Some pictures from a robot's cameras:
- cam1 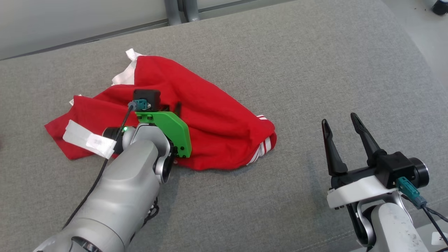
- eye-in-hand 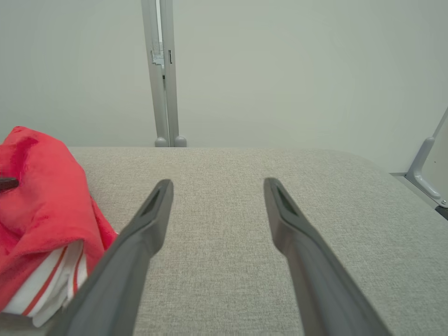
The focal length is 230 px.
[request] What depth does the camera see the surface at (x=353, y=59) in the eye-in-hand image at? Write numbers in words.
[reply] Sixty-eight centimetres
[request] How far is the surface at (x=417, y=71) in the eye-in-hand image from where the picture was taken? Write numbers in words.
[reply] Seventy-three centimetres
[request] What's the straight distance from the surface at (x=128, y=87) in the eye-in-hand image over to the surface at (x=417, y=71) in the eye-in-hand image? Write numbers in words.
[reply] Eighty-eight centimetres
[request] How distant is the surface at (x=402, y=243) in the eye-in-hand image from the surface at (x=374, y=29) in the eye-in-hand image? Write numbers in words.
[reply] Sixty-four centimetres
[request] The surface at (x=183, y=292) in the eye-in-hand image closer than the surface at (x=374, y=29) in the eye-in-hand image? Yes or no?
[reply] Yes
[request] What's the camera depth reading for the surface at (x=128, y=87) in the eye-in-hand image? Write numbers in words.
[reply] Sixty-three centimetres
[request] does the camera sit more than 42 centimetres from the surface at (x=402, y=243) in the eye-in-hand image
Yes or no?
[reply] No
